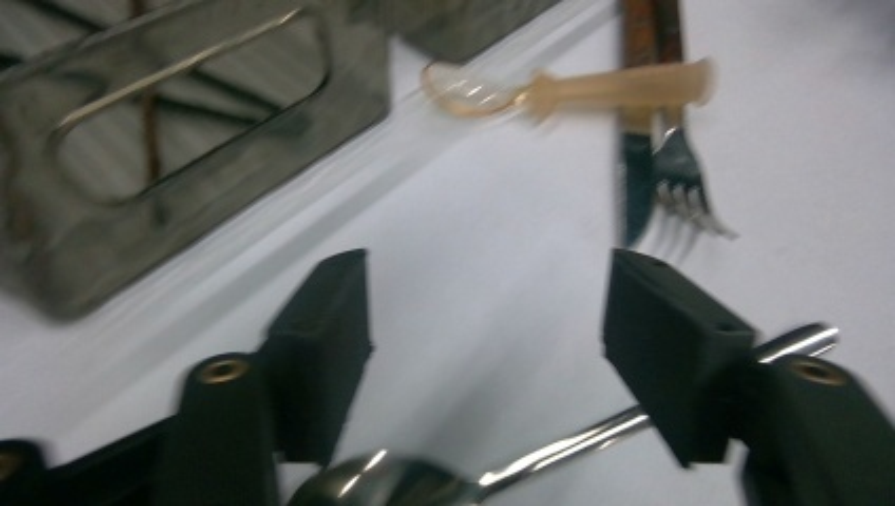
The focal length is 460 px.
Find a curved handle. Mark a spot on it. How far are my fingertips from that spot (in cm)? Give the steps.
Where the fingertips would meet: at (486, 283), depth: about 11.4 cm
Curved handle: at (657, 85), depth: about 20.1 cm
Forward = object depth - fingertip depth = 20.1 - 11.4 = 8.7 cm
Right of the fingertips: about 8.3 cm
Down from the fingertips: about -8.2 cm
Total distance = sqrt(forward^2 + right^2 + down^2) = sqrt(8.7^2 + 8.3^2 + (-8.2)^2) = 14.6 cm
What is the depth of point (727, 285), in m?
0.169
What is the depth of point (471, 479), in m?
0.130
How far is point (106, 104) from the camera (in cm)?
11.4
